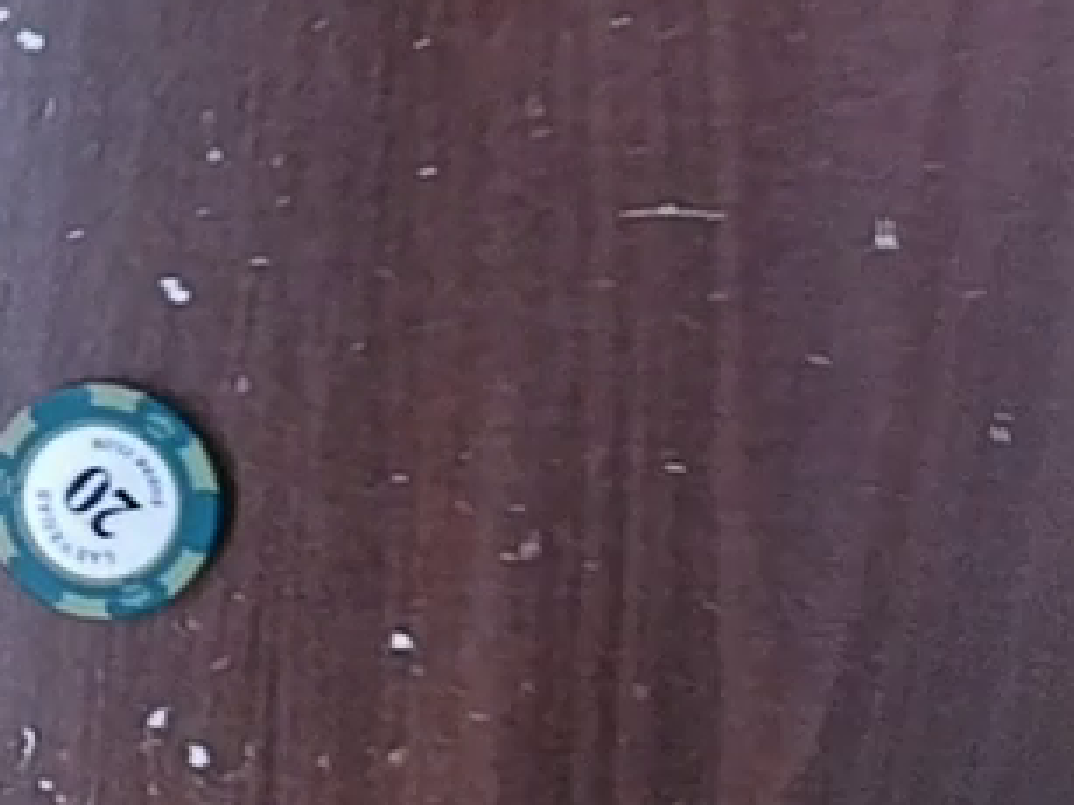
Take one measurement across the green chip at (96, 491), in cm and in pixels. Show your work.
True span ≈ 3.9 cm
Endpoints: (49, 396), (154, 605)
Span in pixels = √((154 - 49)² + (605 - 396)²) = 234 px
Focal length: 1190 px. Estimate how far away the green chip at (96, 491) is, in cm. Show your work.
Distance from the camera = focal length × true span / span in pixels = 1190 × 3.9 / 234 = 19.8 cm
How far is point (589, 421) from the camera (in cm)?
20.5
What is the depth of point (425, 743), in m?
0.199
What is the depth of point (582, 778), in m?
0.201
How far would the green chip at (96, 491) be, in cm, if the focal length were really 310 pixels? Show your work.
Distance from the camera = focal length × true span / span in pixels = 310 × 3.9 / 234 = 5.2 cm
